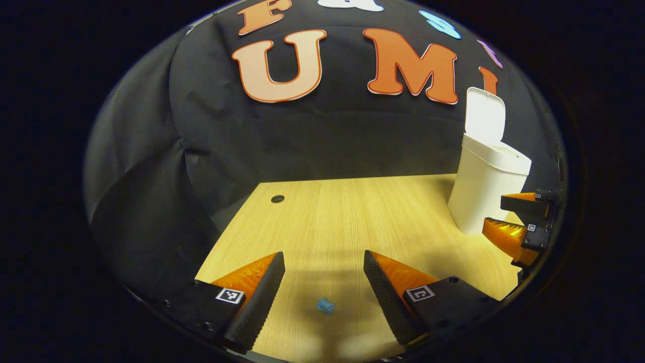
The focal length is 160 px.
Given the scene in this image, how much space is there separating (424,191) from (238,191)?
73.6 centimetres

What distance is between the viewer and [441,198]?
45.3cm

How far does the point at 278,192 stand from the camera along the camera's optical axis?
0.57 m

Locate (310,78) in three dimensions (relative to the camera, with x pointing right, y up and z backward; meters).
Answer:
(-0.034, 0.359, -0.382)

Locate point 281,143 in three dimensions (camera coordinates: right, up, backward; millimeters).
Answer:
(-142, 163, -536)

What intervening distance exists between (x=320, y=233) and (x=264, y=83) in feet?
1.76

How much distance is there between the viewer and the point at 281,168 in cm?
59.5

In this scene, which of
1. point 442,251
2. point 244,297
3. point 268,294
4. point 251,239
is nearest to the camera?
point 244,297

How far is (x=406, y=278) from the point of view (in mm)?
89

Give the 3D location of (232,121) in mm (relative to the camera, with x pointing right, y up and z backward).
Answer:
(-329, 266, -486)

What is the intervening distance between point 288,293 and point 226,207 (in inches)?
21.98

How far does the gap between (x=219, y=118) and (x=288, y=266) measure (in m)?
0.59

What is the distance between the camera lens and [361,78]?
0.37m

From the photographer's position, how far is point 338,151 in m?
0.54

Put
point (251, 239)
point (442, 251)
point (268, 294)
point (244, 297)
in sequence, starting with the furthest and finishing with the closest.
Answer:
point (251, 239) > point (442, 251) > point (268, 294) > point (244, 297)

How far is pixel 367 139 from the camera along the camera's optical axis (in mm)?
502

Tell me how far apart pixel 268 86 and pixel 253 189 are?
1.522 ft

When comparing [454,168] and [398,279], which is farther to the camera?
[454,168]

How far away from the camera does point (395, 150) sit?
1.701ft

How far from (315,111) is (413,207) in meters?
0.45

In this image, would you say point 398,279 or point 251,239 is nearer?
point 398,279

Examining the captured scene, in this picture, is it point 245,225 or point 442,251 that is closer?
point 442,251

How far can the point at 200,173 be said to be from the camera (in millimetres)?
532
